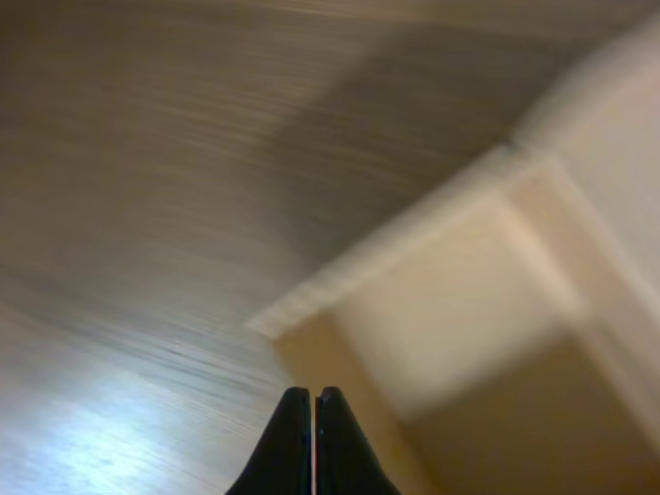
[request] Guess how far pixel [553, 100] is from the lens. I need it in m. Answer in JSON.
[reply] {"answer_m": 0.260}
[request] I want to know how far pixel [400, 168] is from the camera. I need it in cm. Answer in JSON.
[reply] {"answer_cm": 28.6}
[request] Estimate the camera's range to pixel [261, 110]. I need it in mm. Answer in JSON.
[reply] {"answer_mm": 315}
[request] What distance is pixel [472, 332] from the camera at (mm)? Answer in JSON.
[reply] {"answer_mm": 273}
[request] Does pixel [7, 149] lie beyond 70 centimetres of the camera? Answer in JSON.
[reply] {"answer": false}
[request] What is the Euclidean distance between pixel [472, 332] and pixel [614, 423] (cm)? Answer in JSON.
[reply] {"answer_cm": 8.8}
